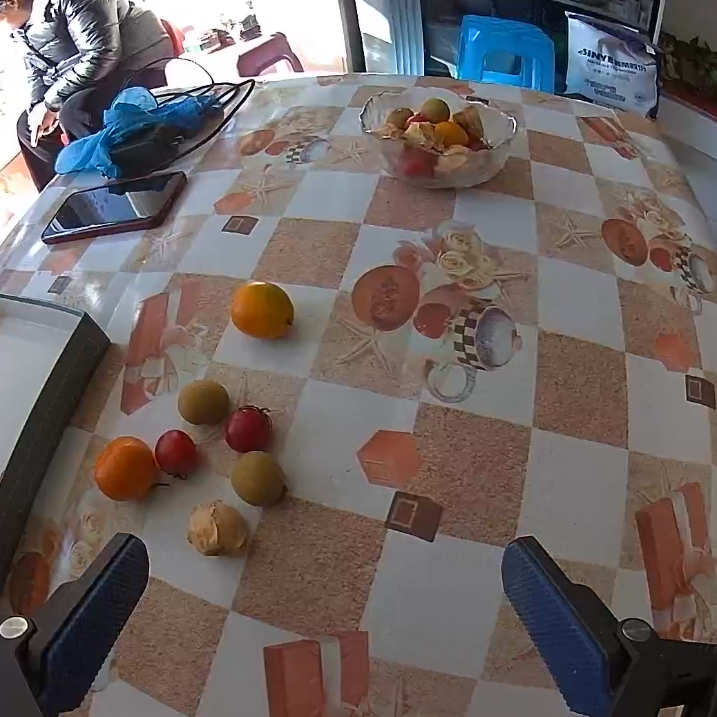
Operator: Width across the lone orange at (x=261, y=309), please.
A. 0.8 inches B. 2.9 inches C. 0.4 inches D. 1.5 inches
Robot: D.
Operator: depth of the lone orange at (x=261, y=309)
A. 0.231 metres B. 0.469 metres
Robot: A.
